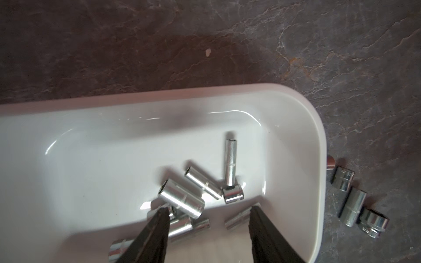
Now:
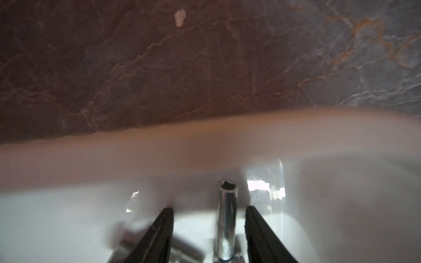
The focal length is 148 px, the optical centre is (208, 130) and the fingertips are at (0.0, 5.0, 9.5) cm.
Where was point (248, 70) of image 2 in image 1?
[240, 79]
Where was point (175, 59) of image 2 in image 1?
[204, 72]
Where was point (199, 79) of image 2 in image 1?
[216, 82]
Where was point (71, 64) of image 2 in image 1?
[149, 72]
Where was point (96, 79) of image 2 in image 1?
[162, 81]
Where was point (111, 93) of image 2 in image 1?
[169, 88]
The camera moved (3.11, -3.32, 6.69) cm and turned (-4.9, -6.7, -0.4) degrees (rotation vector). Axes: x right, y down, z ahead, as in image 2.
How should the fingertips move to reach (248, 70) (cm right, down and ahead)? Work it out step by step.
Match in image 1: (240, 79)
Lens distortion: small
Without the rotation = (240, 79) rotated by (4.9, 6.7, 0.4) degrees = (261, 63)
Shift in x = 261 - 248 = 13 px
Pixels from centre = 261 - 208 = 53 px
Depth = (focal length * move right - pixels from centre * move ahead) / shift = (148 * 3.11 - 53 * 6.69) / 13 = (460.28 - 354.57) / 13 = 105.71 / 13 = 8.1 cm
Right of the camera: about 2.1 cm
Down from the camera: about -3.1 cm
Offset = (right, down, depth) - fingertips = (2.1, -3.1, 8.1) - (0.0, 5.0, 9.5) = (2.1, -8.1, -1.4) cm
Between the fingers? no
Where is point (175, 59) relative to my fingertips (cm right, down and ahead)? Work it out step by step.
Match in image 1: (204, 72)
Lens distortion: small
Without the rotation = (204, 72) rotated by (4.9, 6.7, 0.4) degrees = (222, 57)
Shift in x = 222 - 175 = 47 px
Pixels from centre = 222 - 208 = 14 px
Depth = (focal length * move right - pixels from centre * move ahead) / shift = (148 * 3.11 - 14 * 6.69) / 47 = (460.28 - 93.66) / 47 = 366.62 / 47 = 7.8 cm
Right of the camera: about -1.7 cm
Down from the camera: about -3.5 cm
Offset = (right, down, depth) - fingertips = (-1.7, -3.5, 7.8) - (0.0, 5.0, 9.5) = (-1.7, -8.5, -1.7) cm
Between the fingers? no
